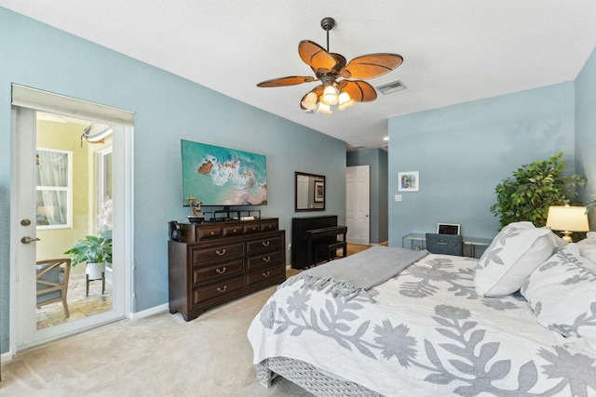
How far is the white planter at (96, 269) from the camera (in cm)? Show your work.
Endpoints: (85, 270), (105, 270)
Real size ≈ 19.5 cm
Size in the image = 105 − 85 = 20 px
Focal length ≈ 260 px
Depth = focal length × real size / size in the image = 260 × 19.5 / 20 = 253.5 cm
